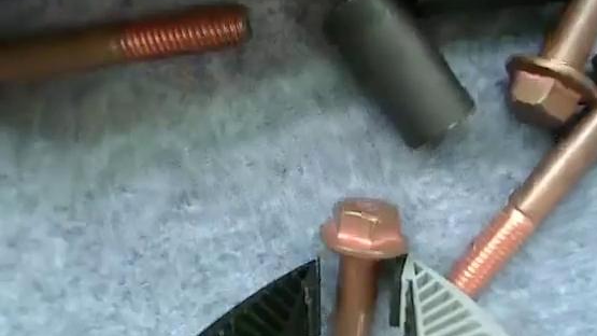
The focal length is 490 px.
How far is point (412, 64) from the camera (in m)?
0.091
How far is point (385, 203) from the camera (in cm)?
11.2
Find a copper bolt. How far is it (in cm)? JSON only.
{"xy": [357, 299], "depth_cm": 11.0}
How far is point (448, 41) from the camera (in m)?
0.107
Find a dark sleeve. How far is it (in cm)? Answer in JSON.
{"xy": [398, 64], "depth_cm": 9.1}
